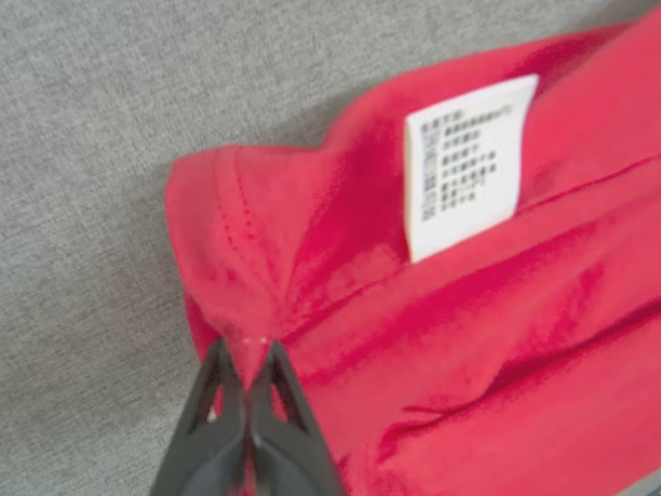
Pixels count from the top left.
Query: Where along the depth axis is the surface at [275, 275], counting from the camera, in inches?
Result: 5.6 inches.
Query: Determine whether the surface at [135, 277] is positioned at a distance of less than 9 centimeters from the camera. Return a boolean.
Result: False
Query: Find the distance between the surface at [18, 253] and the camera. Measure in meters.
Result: 0.128 meters.
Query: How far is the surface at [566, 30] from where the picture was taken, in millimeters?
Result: 181 millimeters.
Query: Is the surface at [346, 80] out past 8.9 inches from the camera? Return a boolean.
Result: False
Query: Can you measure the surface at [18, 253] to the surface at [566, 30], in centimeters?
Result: 17.7 centimeters.
